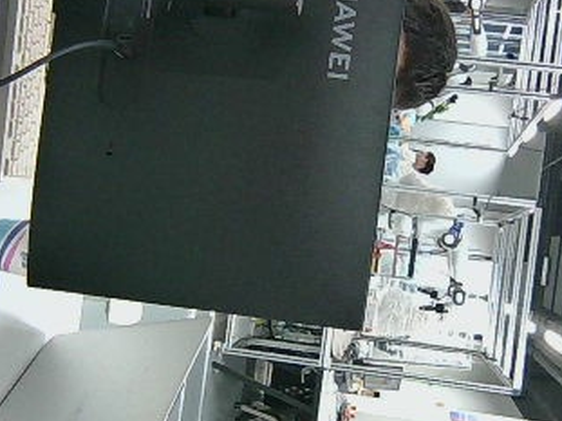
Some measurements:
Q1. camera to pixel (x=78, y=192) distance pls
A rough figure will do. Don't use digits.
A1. eighty-one centimetres

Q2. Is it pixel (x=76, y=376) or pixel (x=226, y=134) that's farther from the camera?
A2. pixel (x=76, y=376)

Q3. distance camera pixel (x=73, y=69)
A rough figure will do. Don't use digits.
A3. eighty-one centimetres

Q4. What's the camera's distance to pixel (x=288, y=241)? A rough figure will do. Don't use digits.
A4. seventy-seven centimetres

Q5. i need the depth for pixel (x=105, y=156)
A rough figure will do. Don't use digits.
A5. eighty centimetres

